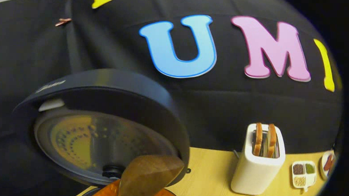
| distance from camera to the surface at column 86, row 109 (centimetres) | 8.5 |
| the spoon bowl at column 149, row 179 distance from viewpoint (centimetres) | 7.2 |
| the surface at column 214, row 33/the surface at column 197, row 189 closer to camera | surface at column 197, row 189 |
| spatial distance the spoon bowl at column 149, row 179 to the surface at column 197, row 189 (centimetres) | 39.3 |
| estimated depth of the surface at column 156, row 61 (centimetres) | 58.9 |
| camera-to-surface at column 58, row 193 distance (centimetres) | 54.6 |
